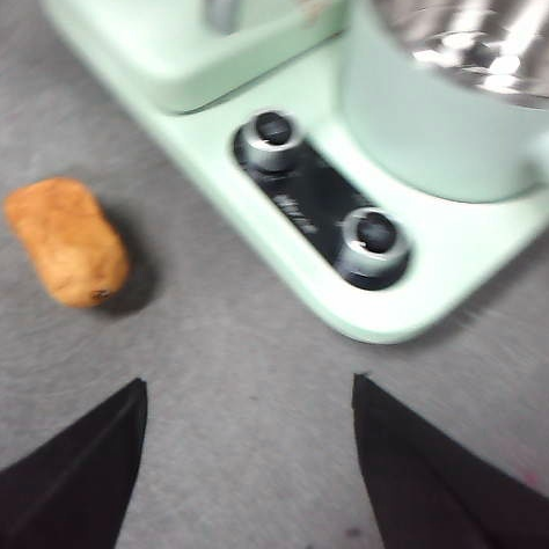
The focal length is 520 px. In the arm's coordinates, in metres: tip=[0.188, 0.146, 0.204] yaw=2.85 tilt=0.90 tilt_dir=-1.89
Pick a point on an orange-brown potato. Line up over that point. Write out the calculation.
Orange-brown potato: at (67, 241)
Where the gripper would land: (234, 495)
Gap right in the image ≈ -0.096 m
Gap up in the image ≈ 0.122 m
Image right, in the arm's axes = (cos(yaw), sin(yaw)) = (cos(2.85), sin(2.85)) = (-0.958, 0.287)
Image up, in the arm's axes = (-sin(yaw), cos(yaw)) = (-0.287, -0.958)
Move = gap right × image right + gap up × image up = -0.096 × (-0.958, 0.287) + 0.122 × (-0.287, -0.958) = (0.057, -0.144) m
Goal = tip + move = (0.188, 0.146) + (0.057, -0.144) = (0.245, 0.002) m
Distance to move = √(0.057² + (-0.144)²) = 0.155 m
Lined up before moving (within 0.02 m)? 0.155 ≥ 0.02, so no
